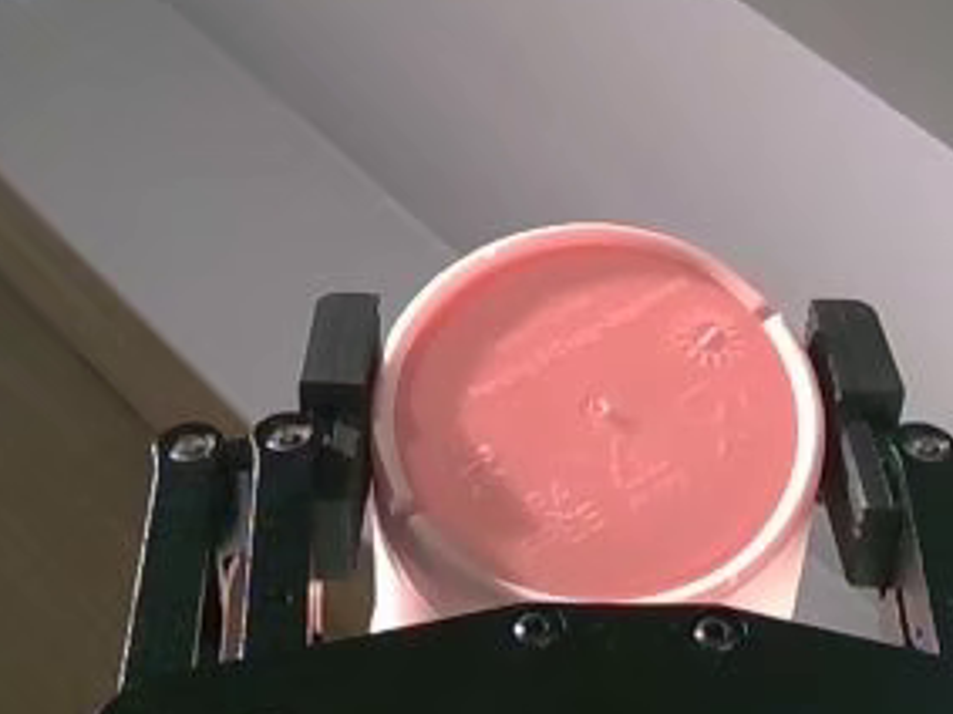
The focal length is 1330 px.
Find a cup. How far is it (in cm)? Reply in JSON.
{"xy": [594, 469], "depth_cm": 15.3}
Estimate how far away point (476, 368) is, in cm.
16.3
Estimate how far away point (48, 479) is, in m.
1.249
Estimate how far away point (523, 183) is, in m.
1.011
